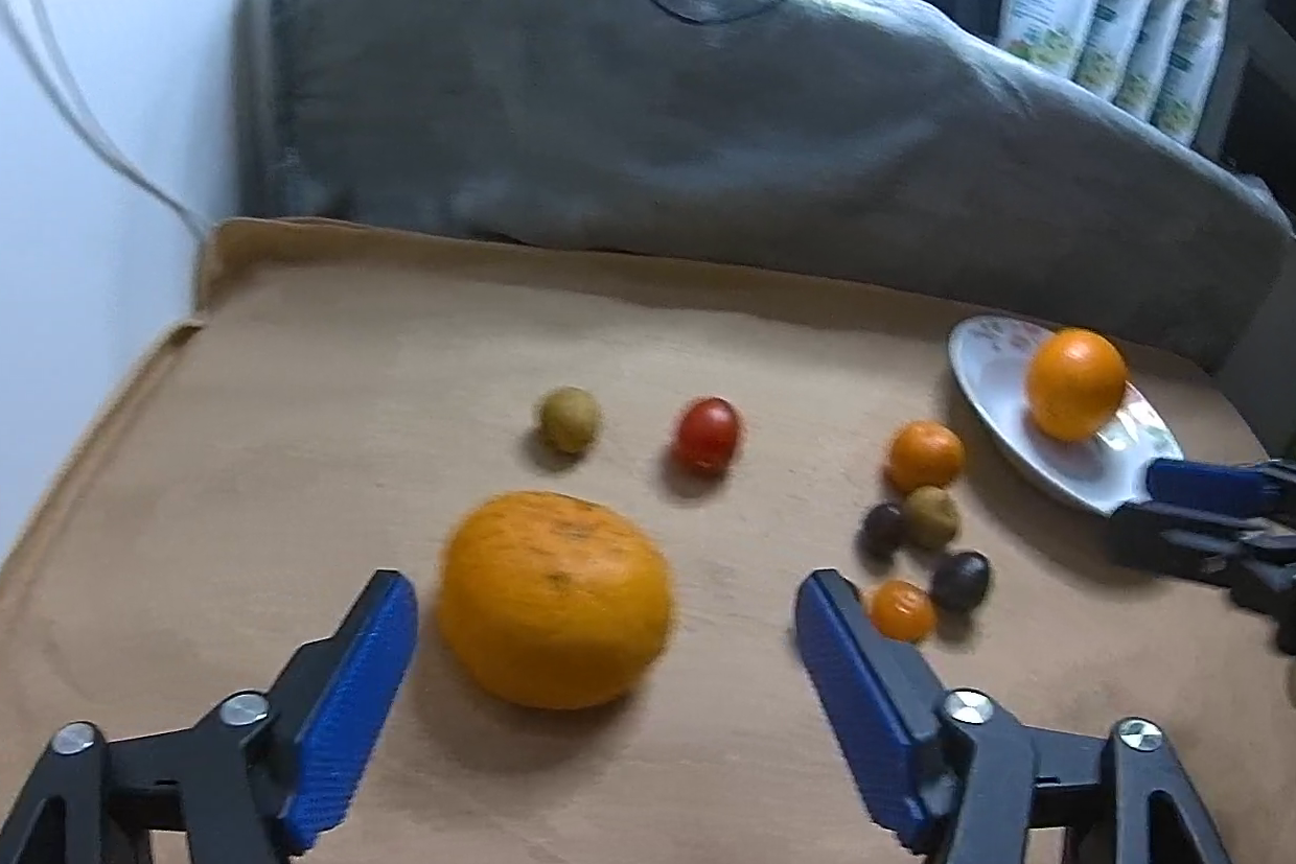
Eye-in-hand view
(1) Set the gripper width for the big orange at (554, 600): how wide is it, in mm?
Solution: approximately 71 mm
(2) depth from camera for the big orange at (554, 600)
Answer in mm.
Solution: approximately 164 mm
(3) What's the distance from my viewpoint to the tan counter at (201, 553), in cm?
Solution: approximately 21 cm
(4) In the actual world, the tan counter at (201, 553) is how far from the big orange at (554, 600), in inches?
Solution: approximately 6 in
